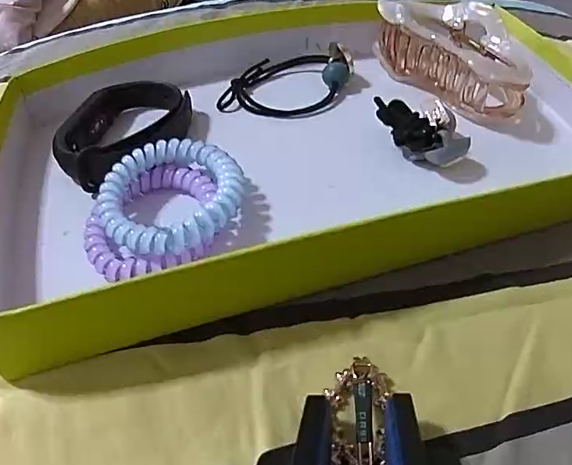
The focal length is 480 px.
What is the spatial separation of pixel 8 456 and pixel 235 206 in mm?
111

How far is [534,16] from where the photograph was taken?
0.327 meters

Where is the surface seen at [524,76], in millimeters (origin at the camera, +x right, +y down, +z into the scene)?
(106, -74, 192)

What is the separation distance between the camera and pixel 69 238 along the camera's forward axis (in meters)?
0.173

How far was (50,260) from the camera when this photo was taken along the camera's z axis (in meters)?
0.166

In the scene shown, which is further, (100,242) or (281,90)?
(281,90)

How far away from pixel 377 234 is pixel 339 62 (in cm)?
12.1

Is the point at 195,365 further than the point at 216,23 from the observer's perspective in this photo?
No

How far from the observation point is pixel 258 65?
234mm

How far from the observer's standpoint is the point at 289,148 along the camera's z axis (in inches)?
7.93

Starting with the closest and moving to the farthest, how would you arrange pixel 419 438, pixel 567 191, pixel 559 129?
pixel 419 438
pixel 567 191
pixel 559 129

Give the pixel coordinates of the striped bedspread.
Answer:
(51, 436)

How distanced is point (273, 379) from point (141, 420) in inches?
1.62

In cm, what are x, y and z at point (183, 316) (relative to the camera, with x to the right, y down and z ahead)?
(-3.1, 2.4, 13.8)

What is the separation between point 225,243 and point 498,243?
0.100 metres

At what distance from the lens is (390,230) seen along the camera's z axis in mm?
138

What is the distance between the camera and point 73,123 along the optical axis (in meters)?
0.193

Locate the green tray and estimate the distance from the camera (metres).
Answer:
[285, 287], 0.145 metres

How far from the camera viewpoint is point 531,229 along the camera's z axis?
0.548 feet
